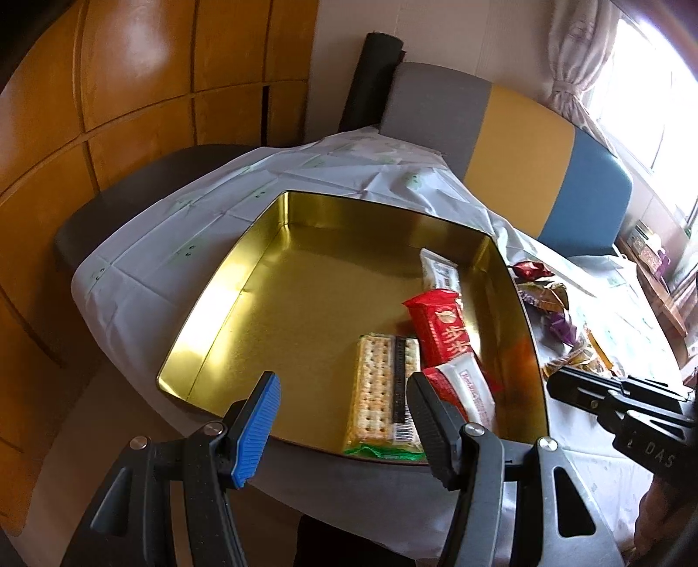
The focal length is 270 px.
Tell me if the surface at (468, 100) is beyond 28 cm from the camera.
yes

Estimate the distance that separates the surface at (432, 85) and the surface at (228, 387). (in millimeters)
1106 mm

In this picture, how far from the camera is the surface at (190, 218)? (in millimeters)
336 mm

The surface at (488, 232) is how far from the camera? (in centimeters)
39.5 cm

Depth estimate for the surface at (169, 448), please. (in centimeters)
6.5 cm

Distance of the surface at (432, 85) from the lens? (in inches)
27.8 in

